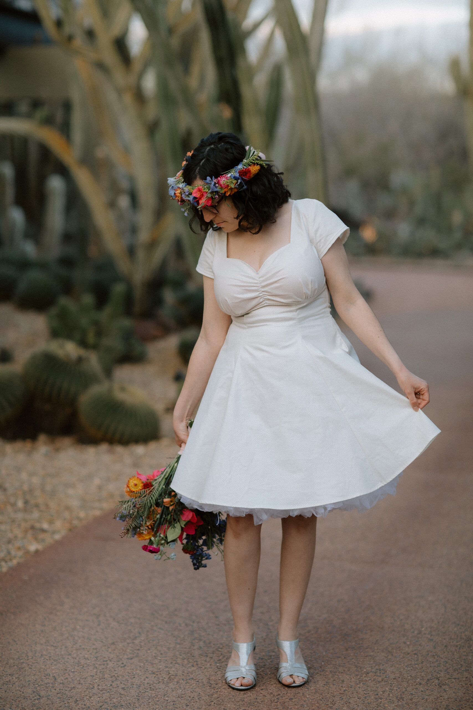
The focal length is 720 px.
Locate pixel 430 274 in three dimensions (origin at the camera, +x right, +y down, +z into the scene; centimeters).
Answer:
(378, -157, 1408)

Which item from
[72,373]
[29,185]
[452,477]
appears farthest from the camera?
[29,185]

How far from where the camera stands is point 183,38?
9.81 m

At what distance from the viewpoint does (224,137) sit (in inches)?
97.0

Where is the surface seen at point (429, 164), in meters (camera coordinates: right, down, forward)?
(7.75, -7.64, 29.06)

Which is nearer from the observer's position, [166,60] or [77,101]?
[166,60]

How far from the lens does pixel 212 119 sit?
637 cm

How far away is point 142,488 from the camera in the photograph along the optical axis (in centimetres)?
269

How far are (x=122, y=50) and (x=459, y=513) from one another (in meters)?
6.32

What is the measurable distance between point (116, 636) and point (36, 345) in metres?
5.76

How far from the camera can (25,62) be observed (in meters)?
12.3

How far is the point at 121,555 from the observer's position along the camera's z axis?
146 inches

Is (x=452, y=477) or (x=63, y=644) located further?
(x=452, y=477)

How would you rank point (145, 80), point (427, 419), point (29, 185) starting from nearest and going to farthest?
point (427, 419) → point (29, 185) → point (145, 80)

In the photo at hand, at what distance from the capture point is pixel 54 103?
1391 centimetres

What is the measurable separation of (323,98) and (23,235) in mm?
28609

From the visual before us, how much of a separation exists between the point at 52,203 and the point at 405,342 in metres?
6.14

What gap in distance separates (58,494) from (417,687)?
274cm

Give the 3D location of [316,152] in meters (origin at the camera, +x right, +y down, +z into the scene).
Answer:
(0.70, -1.76, 6.32)

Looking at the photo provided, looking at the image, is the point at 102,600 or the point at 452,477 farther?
the point at 452,477

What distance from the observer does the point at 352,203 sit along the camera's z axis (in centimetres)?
2144

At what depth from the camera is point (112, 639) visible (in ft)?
9.48

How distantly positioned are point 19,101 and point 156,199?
21.8 ft
